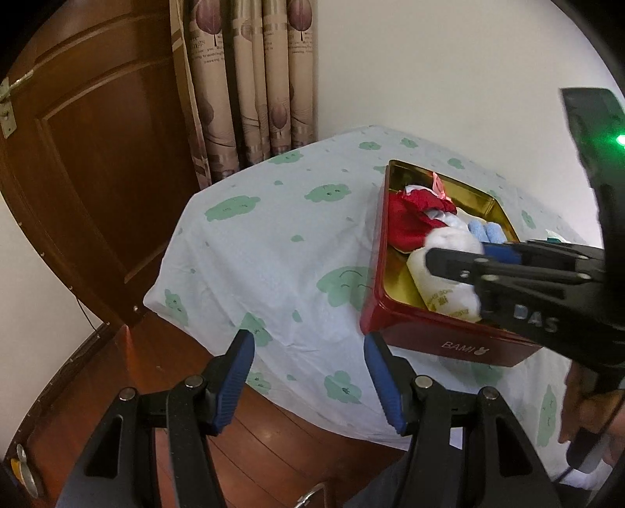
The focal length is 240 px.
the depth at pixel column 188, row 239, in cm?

Depth: 27.8 cm.

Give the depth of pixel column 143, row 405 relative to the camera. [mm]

60 mm or so.

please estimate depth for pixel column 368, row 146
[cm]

The camera is 45.4 cm from pixel column 368, row 146.

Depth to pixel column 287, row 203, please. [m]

Looks like 0.284 m.

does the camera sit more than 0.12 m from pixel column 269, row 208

yes

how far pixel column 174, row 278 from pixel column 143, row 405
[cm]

The distance is about 27.4 cm.

